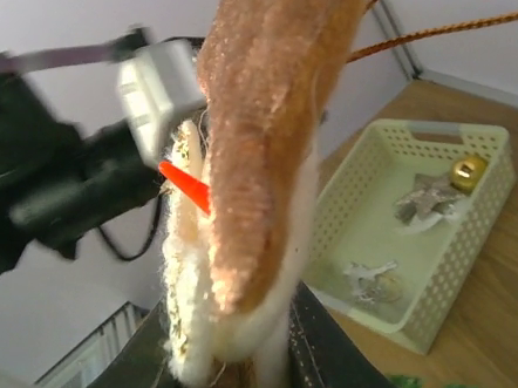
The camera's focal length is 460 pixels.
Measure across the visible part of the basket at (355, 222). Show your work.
Physical span ≈ 21.2 cm
Opposite edges: (334, 175), (479, 250)
Span in pixels = √((479 - 334)² + (250 - 175)²) = 163 px
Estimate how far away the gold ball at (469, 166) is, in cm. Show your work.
Physical span ≈ 5.2 cm
Opposite edges: (456, 188), (477, 154)
Span in pixels = √((477 - 456)² + (188 - 154)²) = 40 px
Depth = focal length · physical span / span in pixels = 460 · 5.2 / 40 = 59.8 cm
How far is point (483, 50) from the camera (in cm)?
71.1
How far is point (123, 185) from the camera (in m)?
0.289
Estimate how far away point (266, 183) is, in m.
0.063
